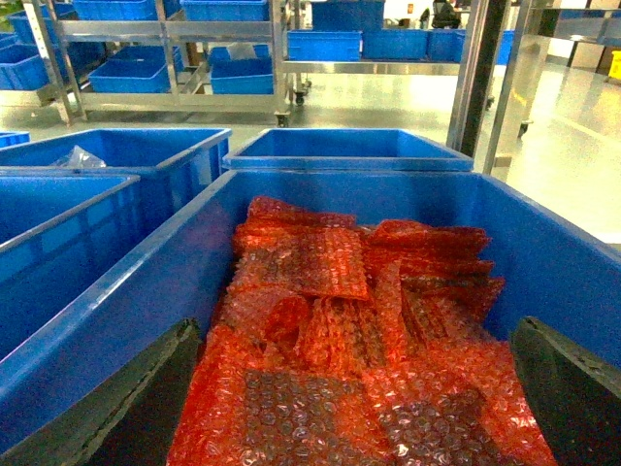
Depth-wise, along the approach, the large blue bin at 89,332 lies in front of the fingers by 7.0cm.
In the plane perpendicular to the gripper's axis, the tool must move to align with the large blue bin at 89,332 by 12.7cm left and 7.0cm down.
